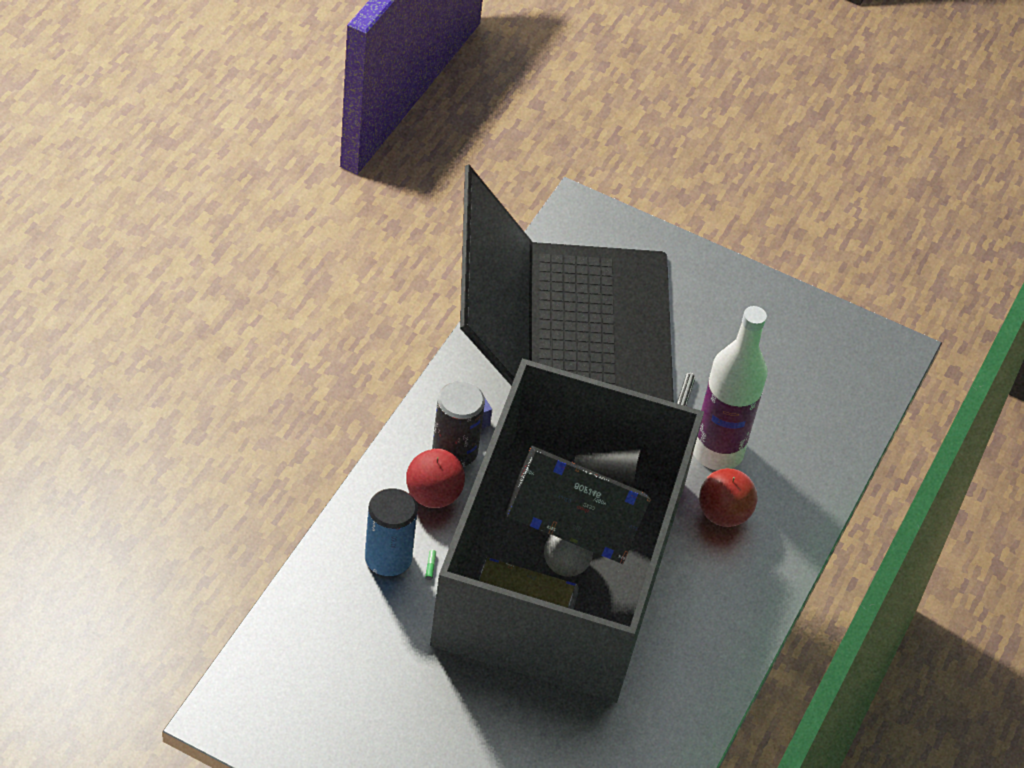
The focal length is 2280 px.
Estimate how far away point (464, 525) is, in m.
2.952
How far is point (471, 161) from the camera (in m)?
4.526
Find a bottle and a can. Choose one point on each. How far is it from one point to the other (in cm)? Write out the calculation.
Bottle: pixel (733, 396), depth ≈ 312.9 cm
Can: pixel (390, 531), depth ≈ 300.6 cm
Offset in the image plane ≈ 49.8 cm
Depth offset = 312.9 - 300.6 = 12.3 cm
Total distance = √(offset in the image plane² + depth offset²) = √(49.8² + 12.3²) = 51.3 cm
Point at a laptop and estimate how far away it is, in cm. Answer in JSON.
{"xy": [562, 301], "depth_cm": 341.7}
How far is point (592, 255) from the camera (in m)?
3.481
